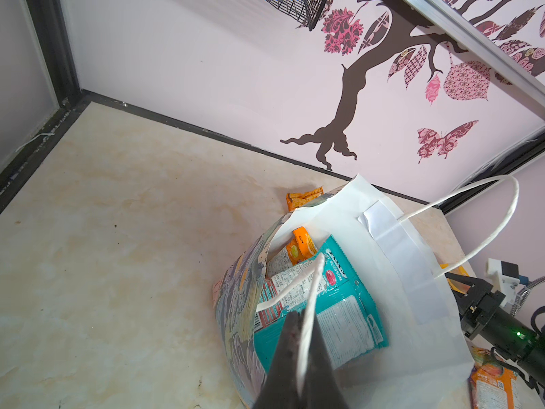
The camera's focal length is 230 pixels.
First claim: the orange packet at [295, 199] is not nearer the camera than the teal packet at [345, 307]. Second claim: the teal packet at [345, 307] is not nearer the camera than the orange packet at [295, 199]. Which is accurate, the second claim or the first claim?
The first claim

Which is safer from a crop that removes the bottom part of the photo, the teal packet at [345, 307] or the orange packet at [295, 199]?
The orange packet

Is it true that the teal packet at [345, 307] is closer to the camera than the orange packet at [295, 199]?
Yes

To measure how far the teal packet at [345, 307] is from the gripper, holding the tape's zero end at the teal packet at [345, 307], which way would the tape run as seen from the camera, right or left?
Left

